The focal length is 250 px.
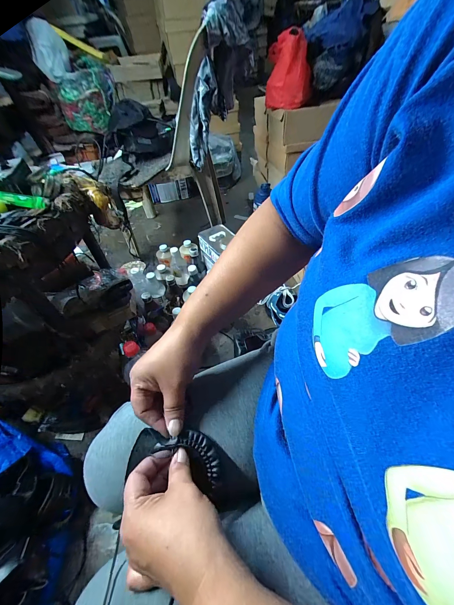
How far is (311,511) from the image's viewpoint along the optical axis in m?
0.184

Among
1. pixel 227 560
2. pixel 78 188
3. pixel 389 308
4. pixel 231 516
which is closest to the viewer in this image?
pixel 389 308

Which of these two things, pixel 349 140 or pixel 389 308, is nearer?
pixel 389 308

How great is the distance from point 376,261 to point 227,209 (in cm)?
133.9

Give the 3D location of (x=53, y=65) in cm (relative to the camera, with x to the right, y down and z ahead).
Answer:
(-88.8, -121.2, 129.3)

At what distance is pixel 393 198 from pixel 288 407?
167 mm

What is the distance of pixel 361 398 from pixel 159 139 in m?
1.018

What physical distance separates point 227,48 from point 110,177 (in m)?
0.519

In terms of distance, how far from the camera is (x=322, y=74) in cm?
83.2

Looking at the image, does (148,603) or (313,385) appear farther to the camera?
(148,603)

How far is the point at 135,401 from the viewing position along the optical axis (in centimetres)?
27.6

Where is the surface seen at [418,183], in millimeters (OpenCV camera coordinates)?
(102, -63, 135)

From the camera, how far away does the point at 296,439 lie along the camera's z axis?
19.8 cm

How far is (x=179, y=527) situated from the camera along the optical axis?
193 mm

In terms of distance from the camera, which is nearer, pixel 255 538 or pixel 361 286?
pixel 361 286

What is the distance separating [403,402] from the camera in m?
0.126

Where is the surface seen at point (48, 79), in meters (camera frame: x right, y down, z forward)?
(-0.894, -1.118, 1.271)

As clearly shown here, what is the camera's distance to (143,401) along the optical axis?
277 mm

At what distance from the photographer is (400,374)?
0.129 meters

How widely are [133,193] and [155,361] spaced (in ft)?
2.388

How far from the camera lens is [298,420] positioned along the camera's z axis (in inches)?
7.77

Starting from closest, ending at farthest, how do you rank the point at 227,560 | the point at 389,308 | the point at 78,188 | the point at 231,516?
the point at 389,308
the point at 227,560
the point at 231,516
the point at 78,188

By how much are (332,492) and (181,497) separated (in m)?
0.124
